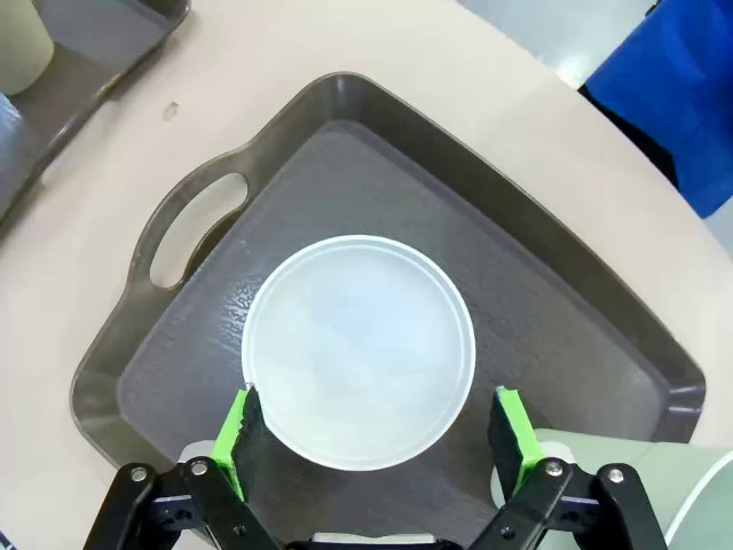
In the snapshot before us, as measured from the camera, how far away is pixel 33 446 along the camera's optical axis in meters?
0.209

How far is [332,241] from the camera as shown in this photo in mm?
200

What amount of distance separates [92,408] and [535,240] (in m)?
0.309

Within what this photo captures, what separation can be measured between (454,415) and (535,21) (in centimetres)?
159.9

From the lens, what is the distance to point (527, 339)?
0.868 feet

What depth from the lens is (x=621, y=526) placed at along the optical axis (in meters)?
0.069

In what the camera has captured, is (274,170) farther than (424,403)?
Yes

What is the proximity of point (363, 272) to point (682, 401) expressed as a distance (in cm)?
28.8

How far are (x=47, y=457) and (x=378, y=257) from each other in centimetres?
26.8

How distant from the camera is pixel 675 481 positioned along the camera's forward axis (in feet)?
0.352

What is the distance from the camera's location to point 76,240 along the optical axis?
23.7 centimetres

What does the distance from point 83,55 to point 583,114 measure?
1.432 feet

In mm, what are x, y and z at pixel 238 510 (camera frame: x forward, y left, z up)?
(78, 29, -49)

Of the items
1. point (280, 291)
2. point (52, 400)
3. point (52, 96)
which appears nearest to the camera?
point (280, 291)

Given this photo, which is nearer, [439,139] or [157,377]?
[157,377]

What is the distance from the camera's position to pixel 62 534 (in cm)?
20.0

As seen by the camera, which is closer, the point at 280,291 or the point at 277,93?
the point at 280,291

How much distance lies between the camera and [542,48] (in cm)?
123.3

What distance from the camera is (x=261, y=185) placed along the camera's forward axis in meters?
0.255

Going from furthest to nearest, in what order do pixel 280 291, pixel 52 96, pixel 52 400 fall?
pixel 52 96
pixel 52 400
pixel 280 291

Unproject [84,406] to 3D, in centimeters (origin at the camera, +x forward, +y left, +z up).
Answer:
(20.1, 17.3, -7.3)

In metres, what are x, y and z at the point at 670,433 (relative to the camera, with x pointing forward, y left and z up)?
(0.261, -0.245, -0.122)

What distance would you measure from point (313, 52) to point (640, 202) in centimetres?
30.0
